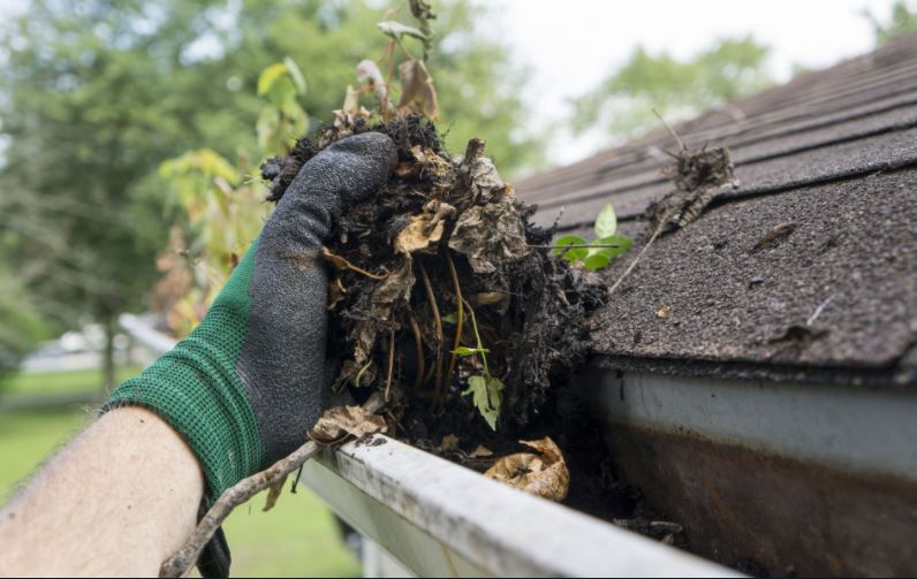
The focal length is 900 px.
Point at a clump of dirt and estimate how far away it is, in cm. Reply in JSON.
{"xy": [447, 292], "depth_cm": 44.4}
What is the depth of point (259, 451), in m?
0.43
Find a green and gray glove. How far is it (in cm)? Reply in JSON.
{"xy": [265, 329], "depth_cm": 42.7}
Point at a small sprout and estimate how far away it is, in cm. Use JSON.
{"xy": [596, 246], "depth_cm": 47.3}
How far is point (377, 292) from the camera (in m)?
0.43
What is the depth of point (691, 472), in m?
0.38
